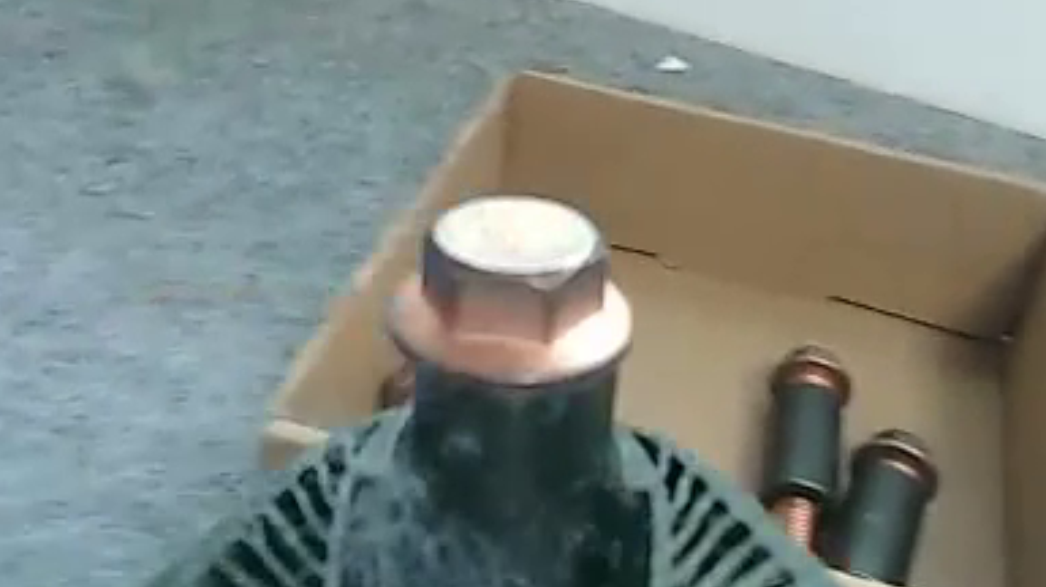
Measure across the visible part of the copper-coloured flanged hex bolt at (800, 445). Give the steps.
True size ≈ 1.6 cm
Endpoints: (769, 443), (839, 449)
Apparent size = √((839 - 769)² + (449 - 443)²) = 70 px
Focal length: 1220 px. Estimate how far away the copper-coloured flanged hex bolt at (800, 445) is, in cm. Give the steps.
Depth = focal length · true size / apparent size = 1220 · 1.6 / 70 = 27.9 cm
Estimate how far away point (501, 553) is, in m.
0.104
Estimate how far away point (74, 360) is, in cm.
30.5
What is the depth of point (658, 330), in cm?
33.5
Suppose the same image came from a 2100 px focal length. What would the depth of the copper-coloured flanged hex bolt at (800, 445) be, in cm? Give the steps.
Depth = focal length · true size / apparent size = 2100 · 1.6 / 70 = 48.0 cm
